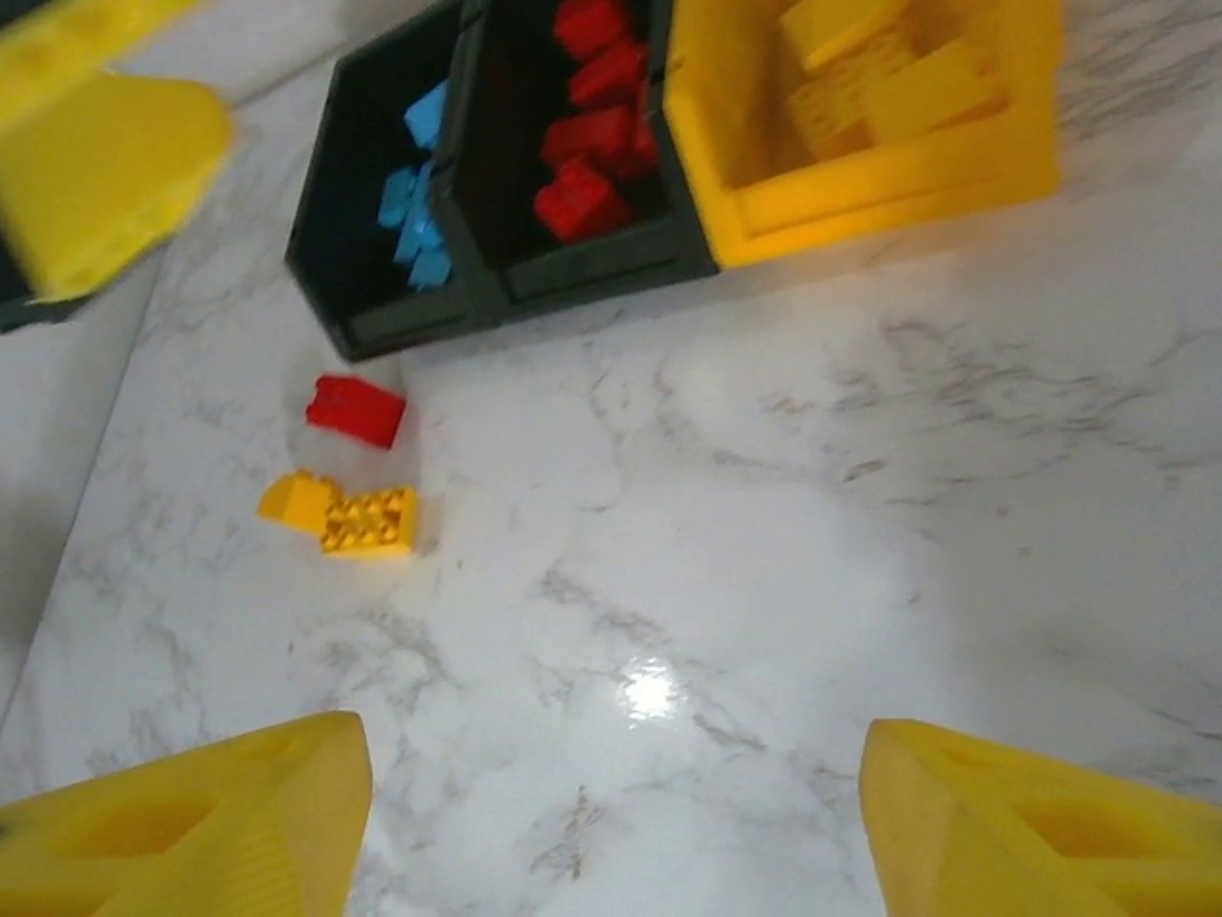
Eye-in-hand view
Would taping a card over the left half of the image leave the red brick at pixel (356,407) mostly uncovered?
no

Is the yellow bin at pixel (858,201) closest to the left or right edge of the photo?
right

